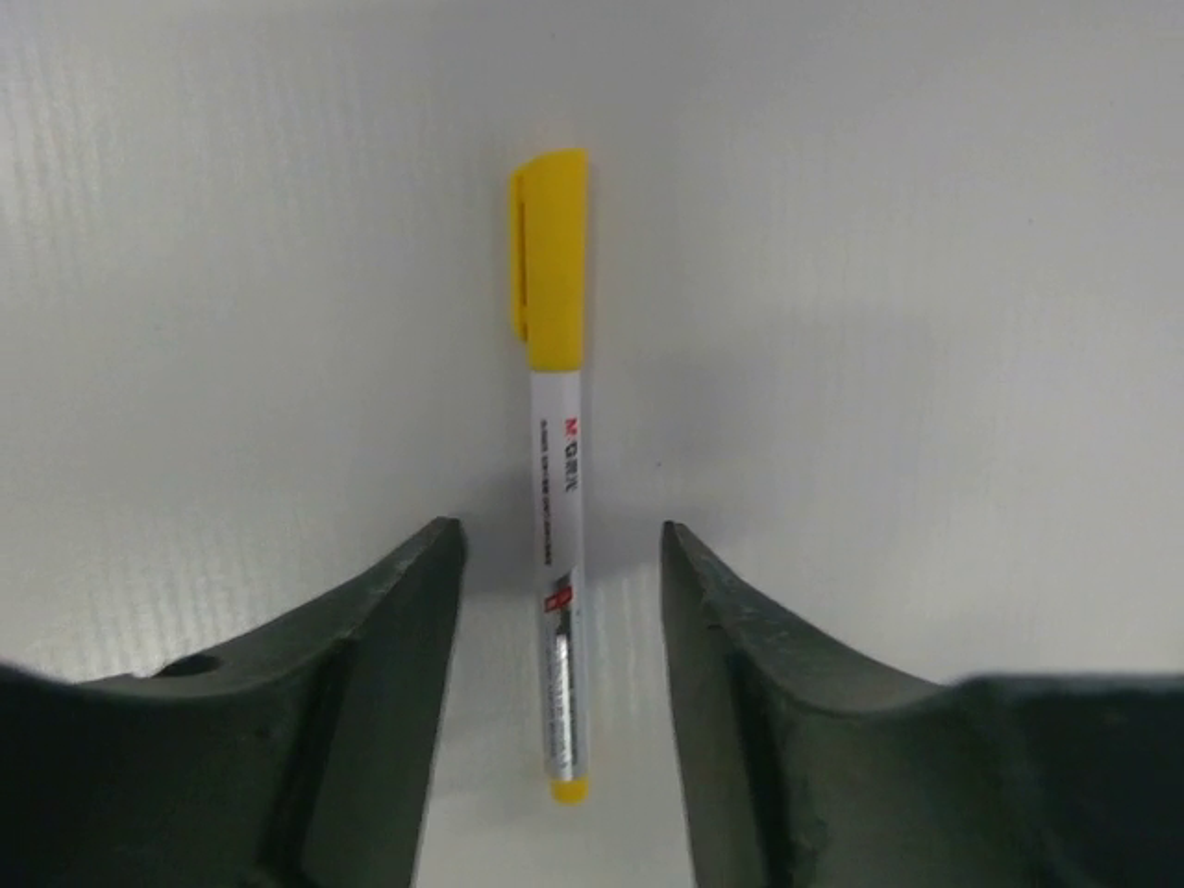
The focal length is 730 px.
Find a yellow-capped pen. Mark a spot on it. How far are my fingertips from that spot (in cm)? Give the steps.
Where the fingertips would meet: at (596, 540), depth ≈ 14.9 cm
Yellow-capped pen: at (548, 189), depth ≈ 13.6 cm
Ahead = object depth − fingertip depth = 13.6 − 14.9 = -1.3 cm
Right of the fingertips ≈ -0.9 cm
Down from the fingertips ≈ -6.8 cm
Distance = √(ahead² + right² + down²) = √((-1.3)² + (-0.9)² + (-6.8)²) = 7.0 cm
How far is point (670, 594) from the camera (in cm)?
12.7
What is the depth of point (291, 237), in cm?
13.4
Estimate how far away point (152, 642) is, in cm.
14.4
